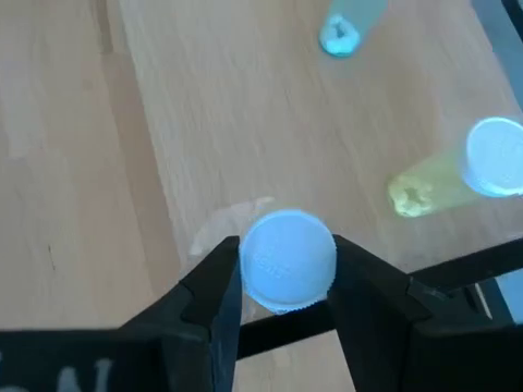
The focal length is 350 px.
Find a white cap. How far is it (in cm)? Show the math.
Pixel: (288, 244)
Edge pixels: (288, 210), (288, 310)
Apparent size = 310 - 210 = 100 px
True size ~ 2.6 cm
Distance = focal length * true size / apparent size = 350 * 2.6 / 100 = 9.1 cm
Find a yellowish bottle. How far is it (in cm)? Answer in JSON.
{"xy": [491, 168], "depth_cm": 11.3}
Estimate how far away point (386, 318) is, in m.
0.07
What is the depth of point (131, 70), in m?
0.18
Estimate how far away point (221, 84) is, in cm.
17.9
